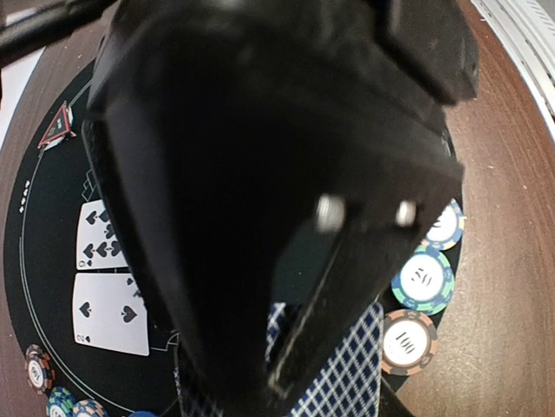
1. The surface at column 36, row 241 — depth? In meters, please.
0.231
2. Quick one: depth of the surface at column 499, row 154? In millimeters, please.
183
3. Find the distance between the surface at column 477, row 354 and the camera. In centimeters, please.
14.9
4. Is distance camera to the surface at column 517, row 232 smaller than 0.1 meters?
no
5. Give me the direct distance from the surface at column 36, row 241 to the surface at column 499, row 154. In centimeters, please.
44.0
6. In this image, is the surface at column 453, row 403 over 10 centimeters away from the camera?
yes
